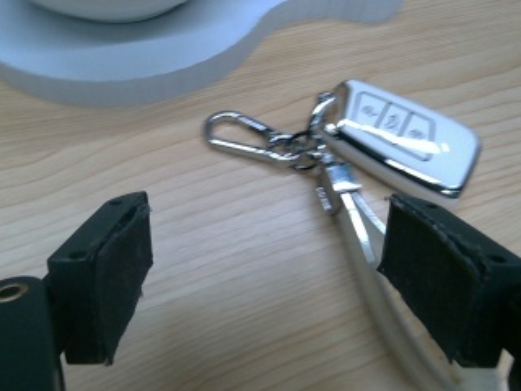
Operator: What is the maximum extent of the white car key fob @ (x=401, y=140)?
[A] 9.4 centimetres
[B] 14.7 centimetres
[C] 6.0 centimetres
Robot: C
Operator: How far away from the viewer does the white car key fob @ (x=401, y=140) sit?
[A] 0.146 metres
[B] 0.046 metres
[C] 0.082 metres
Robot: A
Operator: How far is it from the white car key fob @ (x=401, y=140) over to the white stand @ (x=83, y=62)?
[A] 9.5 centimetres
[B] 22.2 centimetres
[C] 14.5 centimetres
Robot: C
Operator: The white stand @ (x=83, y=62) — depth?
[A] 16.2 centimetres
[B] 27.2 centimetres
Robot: A
